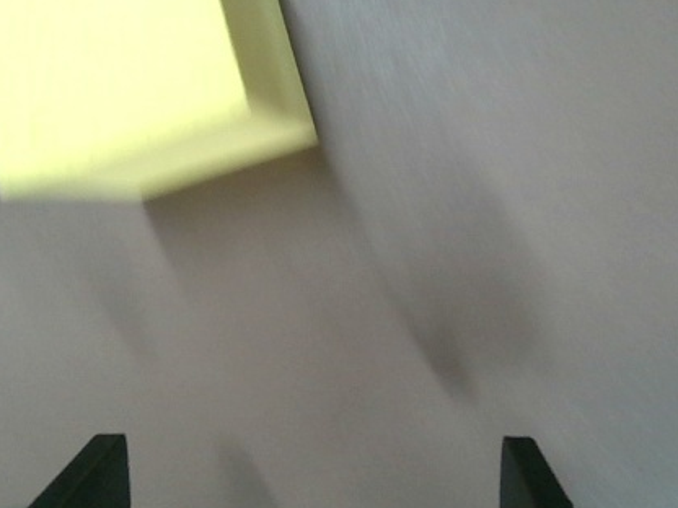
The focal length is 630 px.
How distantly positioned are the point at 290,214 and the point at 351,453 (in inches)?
2.93

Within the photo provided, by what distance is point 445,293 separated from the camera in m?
0.183

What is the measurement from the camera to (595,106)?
171 millimetres

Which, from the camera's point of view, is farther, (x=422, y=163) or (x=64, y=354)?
(x=64, y=354)

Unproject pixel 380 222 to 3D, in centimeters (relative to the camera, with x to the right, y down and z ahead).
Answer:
(1.2, -0.9, 18.5)

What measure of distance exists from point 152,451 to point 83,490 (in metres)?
0.077

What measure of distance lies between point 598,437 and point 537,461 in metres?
0.053

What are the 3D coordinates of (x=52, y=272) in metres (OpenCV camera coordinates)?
(-0.093, 0.006, 0.207)

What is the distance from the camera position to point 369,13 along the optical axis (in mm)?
181

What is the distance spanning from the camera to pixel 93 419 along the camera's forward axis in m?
0.208

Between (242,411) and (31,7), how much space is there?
125 millimetres

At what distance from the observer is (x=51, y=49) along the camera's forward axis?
0.135m

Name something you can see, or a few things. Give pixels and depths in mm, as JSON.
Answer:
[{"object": "yellow cube", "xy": [114, 15], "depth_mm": 131}]

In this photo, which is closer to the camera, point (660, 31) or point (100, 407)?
point (660, 31)

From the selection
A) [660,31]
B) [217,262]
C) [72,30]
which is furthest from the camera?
[217,262]

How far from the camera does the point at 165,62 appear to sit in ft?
0.427

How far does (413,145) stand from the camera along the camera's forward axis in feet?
0.596

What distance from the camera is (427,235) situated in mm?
183
